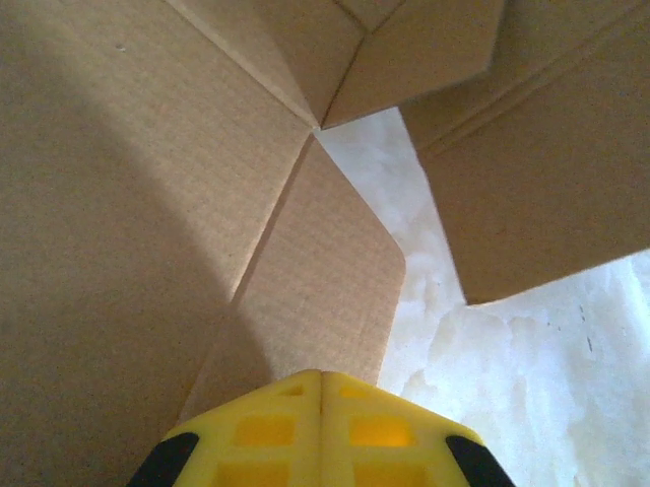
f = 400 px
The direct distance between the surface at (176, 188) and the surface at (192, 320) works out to 32 mm.
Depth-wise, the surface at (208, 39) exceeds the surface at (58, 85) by 25 mm.
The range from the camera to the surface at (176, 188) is 96 mm.
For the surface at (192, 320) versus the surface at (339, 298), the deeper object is the surface at (339, 298).
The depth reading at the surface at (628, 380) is 194 mm.
